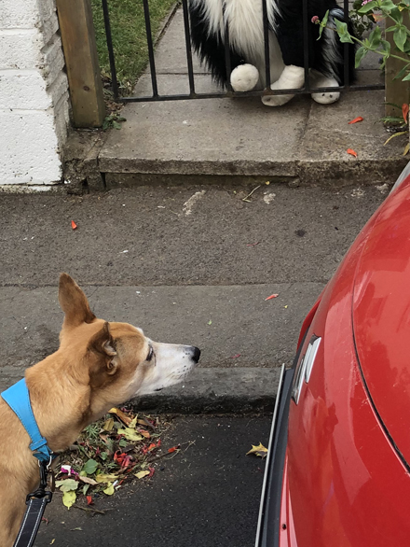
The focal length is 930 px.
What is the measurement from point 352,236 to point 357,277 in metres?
2.49

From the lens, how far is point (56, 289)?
422 cm

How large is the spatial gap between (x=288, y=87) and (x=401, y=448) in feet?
12.7

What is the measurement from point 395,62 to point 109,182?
61.8 inches

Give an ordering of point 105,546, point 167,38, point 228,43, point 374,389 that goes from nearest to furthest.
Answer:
point 374,389, point 105,546, point 228,43, point 167,38

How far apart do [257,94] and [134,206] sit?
97cm

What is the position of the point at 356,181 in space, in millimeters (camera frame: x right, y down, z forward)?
(752, -455, 4685)

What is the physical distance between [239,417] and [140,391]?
876 millimetres

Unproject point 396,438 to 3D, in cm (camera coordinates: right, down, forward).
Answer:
(29, 25, 140)

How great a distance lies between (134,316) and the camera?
3.95 metres

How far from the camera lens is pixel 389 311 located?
1.61 m

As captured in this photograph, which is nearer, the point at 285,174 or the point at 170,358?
the point at 170,358

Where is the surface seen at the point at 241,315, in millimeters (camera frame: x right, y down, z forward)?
(153, 178, 3911)

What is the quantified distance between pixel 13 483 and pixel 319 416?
3.67ft

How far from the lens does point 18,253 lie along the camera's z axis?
452 centimetres

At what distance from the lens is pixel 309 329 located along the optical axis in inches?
85.0

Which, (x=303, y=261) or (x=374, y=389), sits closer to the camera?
(x=374, y=389)

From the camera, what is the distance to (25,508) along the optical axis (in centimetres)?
255

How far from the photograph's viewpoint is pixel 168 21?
6.31 meters

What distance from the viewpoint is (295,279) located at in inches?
162

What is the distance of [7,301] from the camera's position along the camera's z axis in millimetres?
4174

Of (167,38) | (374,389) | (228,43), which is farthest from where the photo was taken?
(167,38)
